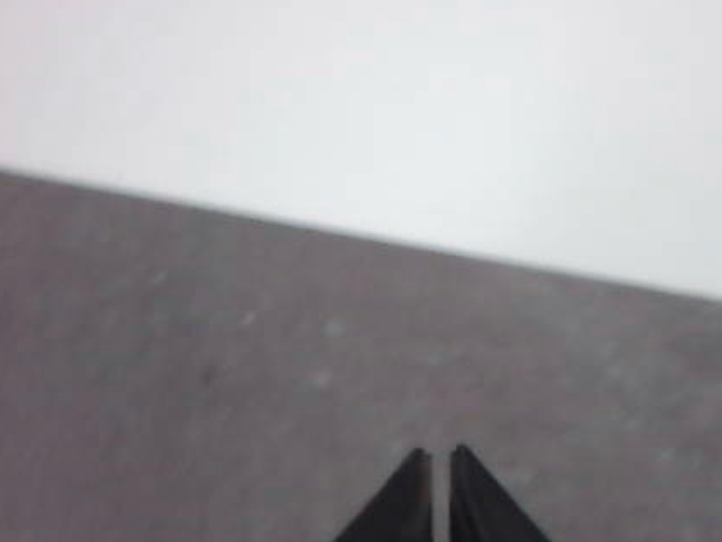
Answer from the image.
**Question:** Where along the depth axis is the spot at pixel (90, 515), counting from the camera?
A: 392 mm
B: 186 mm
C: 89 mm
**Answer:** A: 392 mm

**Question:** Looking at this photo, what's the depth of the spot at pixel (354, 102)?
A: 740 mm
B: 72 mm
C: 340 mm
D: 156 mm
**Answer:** A: 740 mm

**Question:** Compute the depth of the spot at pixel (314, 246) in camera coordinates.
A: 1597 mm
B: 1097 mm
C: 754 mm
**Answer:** C: 754 mm

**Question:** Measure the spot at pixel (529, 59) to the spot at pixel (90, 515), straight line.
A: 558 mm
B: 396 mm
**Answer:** A: 558 mm

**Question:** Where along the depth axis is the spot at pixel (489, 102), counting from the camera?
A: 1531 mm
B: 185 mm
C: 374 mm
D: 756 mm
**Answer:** D: 756 mm

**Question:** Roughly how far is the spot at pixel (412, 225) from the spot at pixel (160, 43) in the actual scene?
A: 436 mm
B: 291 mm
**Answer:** B: 291 mm

